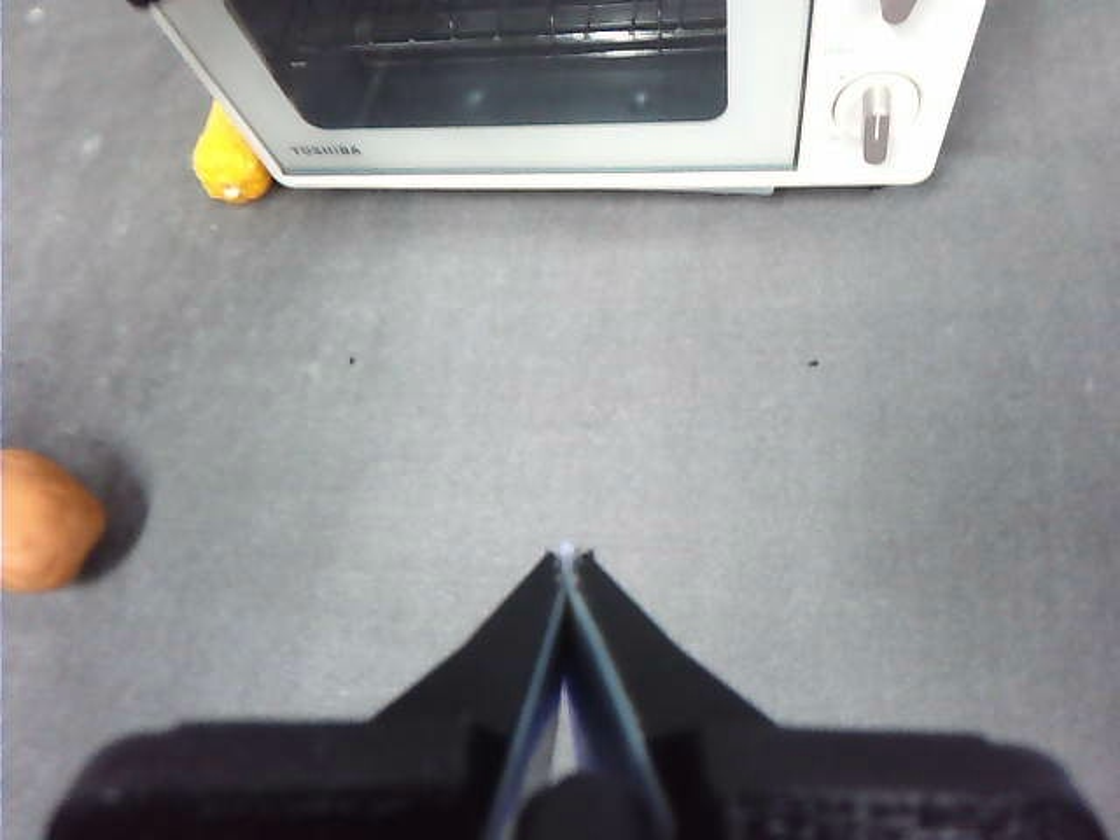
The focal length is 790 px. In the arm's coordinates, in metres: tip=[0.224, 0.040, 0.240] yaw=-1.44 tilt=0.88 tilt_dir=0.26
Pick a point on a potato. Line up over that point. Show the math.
Potato: pixel (37, 518)
Spot straight below the gripper: (649, 739)
Gap right in the picture ≈ -0.283 m
Gap up in the picture ≈ 0.094 m
Picture right, in the arm's axes = (cos(yaw), sin(yaw)) = (cos(-1.44), sin(-1.44)) = (0.130, -0.991)
Picture up, in the arm's axes = (-sin(yaw), cos(yaw)) = (0.991, 0.130)
Move = gap right * picture right + gap up * picture up = -0.283 * (0.130, -0.991) + 0.094 * (0.991, 0.130) = (0.056, 0.293) m
Goal = tip + move = (0.224, 0.040) + (0.056, 0.293) = (0.280, 0.333) m
Length of the move = sqrt(0.056^2 + 0.293^2) = 0.298 m
Lined up before the move (within 0.02 m)? 0.298 >= 0.02, so no
